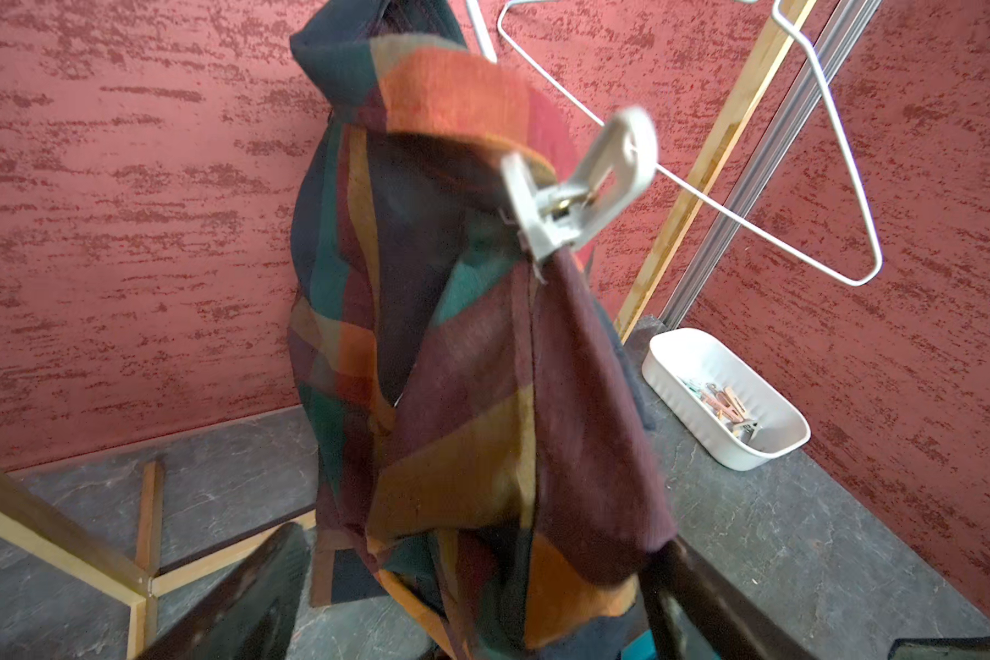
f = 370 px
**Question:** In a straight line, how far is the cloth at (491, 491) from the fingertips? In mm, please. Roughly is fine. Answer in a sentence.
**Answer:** Measured from the fingertips, the cloth at (491, 491) is 23 mm away.

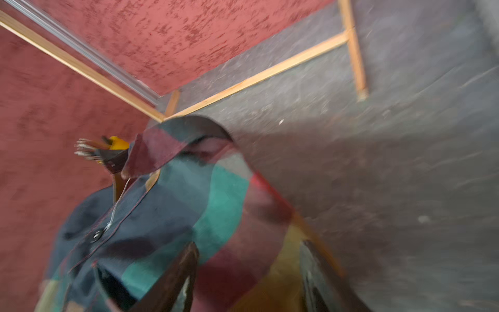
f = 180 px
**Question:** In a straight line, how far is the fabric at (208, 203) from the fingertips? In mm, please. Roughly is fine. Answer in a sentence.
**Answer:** Measured from the fingertips, the fabric at (208, 203) is 69 mm away.

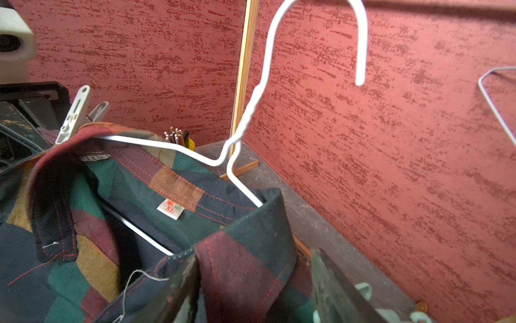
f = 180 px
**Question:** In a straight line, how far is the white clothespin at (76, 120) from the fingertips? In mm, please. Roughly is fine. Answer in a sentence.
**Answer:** Measured from the fingertips, the white clothespin at (76, 120) is 178 mm away.

